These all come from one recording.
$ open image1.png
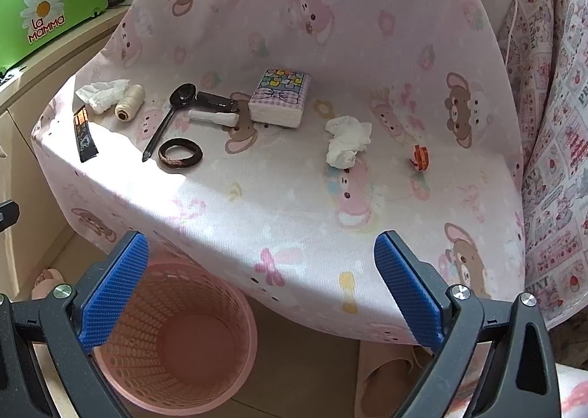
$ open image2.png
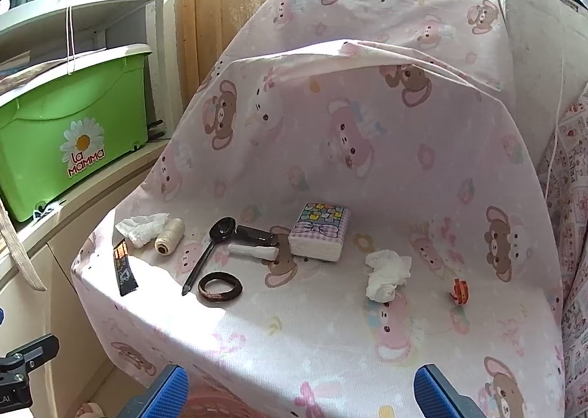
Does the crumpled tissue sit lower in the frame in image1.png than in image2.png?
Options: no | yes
no
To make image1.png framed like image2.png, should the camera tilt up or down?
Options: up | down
up
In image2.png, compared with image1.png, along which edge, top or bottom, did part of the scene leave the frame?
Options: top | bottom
bottom
